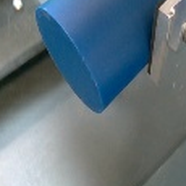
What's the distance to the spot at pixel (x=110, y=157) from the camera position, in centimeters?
Maybe 22.1 centimeters.
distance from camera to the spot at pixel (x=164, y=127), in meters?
I'd say 0.232 meters.
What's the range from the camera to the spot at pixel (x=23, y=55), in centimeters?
It's 22.0 centimeters away.
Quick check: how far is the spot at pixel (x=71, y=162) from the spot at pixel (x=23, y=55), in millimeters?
Best guess: 80 millimeters.
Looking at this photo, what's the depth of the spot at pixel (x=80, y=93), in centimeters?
Roughly 13.3 centimeters from the viewpoint.
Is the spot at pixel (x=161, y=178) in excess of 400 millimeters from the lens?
no
